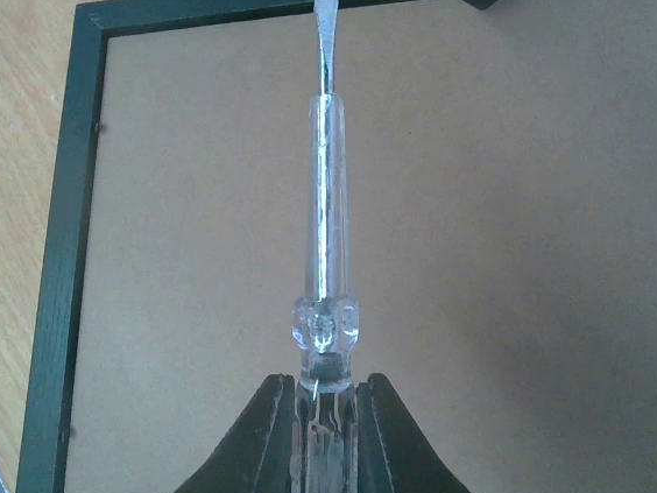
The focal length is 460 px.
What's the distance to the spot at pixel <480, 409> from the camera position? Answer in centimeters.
Approximately 17.6 centimeters.

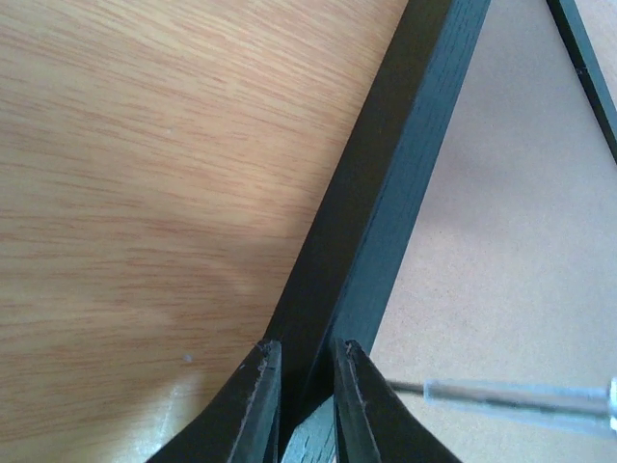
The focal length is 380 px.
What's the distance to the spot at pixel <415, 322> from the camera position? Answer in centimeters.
Approximately 14.4 centimeters.

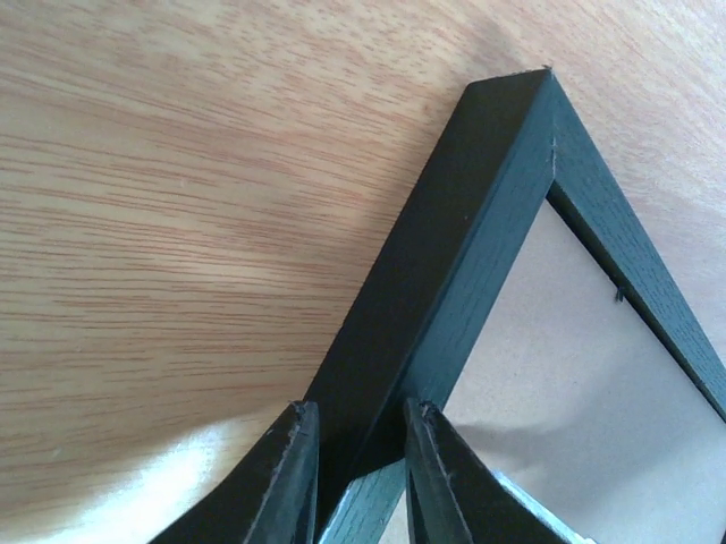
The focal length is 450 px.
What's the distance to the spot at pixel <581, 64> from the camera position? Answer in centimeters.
Approximately 14.7 centimeters.

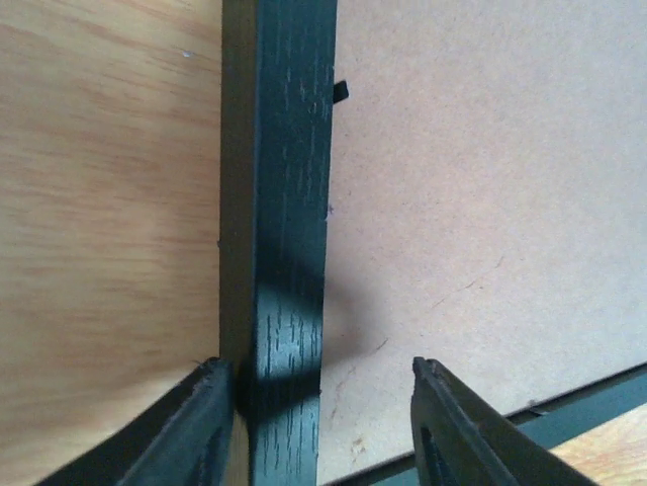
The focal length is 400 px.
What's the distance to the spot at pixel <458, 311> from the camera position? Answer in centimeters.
Approximately 14.7 centimeters.

